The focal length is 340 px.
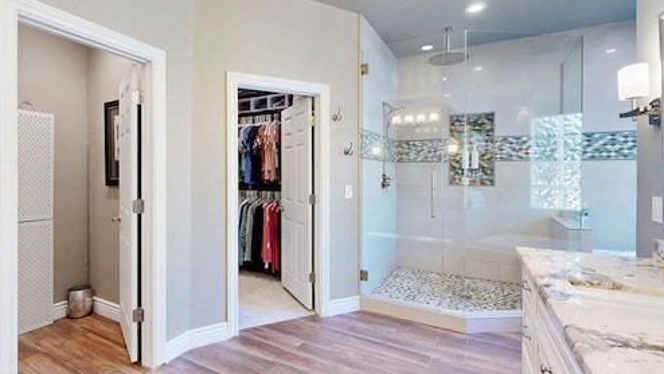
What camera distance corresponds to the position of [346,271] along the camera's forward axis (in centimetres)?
323

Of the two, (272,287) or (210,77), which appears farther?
(272,287)

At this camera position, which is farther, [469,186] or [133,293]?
[469,186]

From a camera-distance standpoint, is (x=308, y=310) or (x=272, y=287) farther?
(x=272, y=287)

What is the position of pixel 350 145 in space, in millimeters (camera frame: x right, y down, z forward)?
(156, -396, 3191)

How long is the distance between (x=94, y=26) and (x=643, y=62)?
2.99 meters

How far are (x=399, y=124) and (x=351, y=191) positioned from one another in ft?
4.71

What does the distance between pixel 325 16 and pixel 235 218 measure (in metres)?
1.98

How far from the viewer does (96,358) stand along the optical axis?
2251 mm

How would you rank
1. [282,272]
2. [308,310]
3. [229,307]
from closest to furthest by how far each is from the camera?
1. [229,307]
2. [308,310]
3. [282,272]

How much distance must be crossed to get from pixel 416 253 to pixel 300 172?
77.9 inches

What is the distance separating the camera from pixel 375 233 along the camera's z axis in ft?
12.2

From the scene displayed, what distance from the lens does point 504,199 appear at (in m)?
3.99

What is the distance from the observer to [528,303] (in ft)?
5.79

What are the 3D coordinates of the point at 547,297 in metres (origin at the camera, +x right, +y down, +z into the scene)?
(0.74, 0.38, 1.26)

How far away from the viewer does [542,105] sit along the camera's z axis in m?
3.82

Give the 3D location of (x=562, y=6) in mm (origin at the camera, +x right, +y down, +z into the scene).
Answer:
(2067, -1648, 3152)

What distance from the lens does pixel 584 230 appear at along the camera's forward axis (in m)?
3.50

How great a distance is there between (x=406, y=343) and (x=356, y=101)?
2114 mm

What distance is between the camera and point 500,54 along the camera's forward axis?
397 centimetres

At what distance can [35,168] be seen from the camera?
2.50 meters

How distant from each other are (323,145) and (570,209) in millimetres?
2696

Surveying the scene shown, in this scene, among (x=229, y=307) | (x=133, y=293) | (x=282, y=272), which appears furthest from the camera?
(x=282, y=272)
